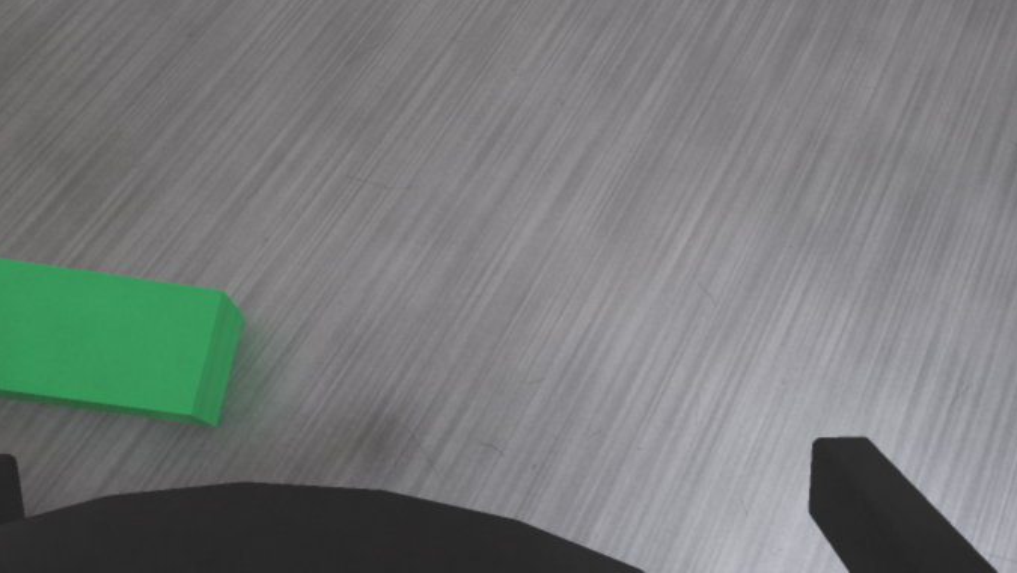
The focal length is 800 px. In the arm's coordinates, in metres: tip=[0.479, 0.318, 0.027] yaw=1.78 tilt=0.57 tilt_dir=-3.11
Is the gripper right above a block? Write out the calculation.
Block: at (80, 340)
Going straight down, the gripper lands at: (414, 498)
Gap right in the picture ≈ -0.060 m
Gap up in the picture ≈ 0.027 m
Picture right, in the arm's axes = (cos(yaw), sin(yaw)) = (cos(1.78), sin(1.78)) = (-0.208, 0.978)
Picture up, in the arm's axes = (-sin(yaw), cos(yaw)) = (-0.978, -0.208)
Move = gap right × picture right + gap up × picture up = -0.060 × (-0.208, 0.978) + 0.027 × (-0.978, -0.208) = (-0.014, -0.064) m
Goal = tip + move = (0.479, 0.318) + (-0.014, -0.064) = (0.465, 0.254) m
Length of the move = √((-0.014)² + (-0.064)²) = 0.066 m
Lined up (within 0.02 m)? 0.066 ≥ 0.02, so no
